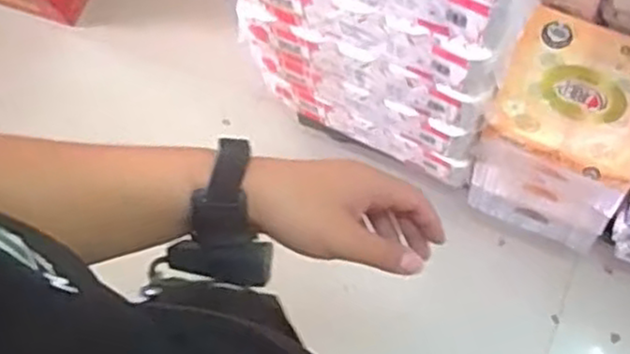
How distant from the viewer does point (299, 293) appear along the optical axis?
1538 mm

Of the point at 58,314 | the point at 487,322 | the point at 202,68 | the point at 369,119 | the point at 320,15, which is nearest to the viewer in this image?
the point at 58,314

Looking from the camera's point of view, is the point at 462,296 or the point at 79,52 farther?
the point at 79,52

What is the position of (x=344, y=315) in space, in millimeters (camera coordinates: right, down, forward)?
(65, 297, 1526)

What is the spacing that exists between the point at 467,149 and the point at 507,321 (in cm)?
40.6

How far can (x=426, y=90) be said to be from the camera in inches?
43.98

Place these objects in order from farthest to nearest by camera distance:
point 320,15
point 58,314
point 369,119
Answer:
point 369,119, point 320,15, point 58,314

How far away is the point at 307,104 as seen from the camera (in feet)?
4.521

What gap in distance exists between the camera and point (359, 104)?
1.256m

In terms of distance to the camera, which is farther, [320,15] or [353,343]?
[353,343]

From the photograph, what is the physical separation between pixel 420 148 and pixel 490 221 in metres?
0.264

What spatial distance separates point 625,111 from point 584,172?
119 mm

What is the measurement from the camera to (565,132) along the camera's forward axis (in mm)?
1117

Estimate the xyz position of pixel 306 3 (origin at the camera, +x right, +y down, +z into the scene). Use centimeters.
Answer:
(-1.1, -25.7, 106.8)

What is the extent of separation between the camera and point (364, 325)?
1515 millimetres

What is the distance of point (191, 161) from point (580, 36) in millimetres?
907

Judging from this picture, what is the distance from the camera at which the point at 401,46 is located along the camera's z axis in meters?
1.042

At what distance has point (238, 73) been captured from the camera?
162.0cm

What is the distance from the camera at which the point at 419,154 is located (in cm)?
130.5

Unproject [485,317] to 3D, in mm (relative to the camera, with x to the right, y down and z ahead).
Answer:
(349, 289, 1431)

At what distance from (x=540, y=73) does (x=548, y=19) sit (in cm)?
11.5

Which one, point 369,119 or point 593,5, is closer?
point 593,5

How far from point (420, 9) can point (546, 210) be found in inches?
18.88
